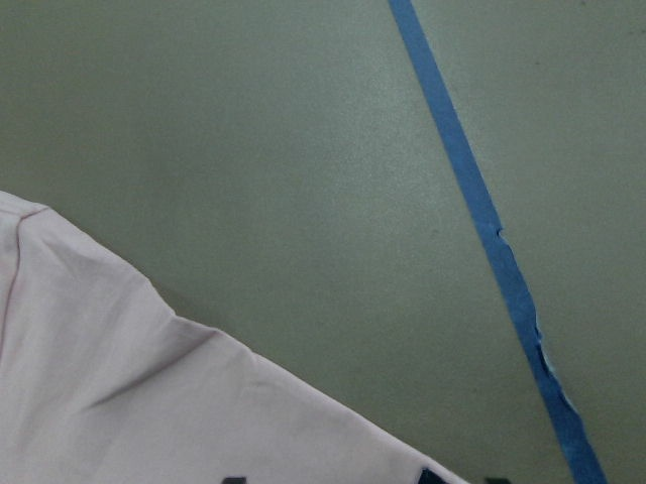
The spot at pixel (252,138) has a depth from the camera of 0.219 m.
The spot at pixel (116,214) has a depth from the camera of 0.218 m.
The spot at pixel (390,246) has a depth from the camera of 0.194 m.
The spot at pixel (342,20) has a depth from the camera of 0.231 m.
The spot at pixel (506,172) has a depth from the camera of 0.196 m.
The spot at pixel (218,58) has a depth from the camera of 0.236 m.
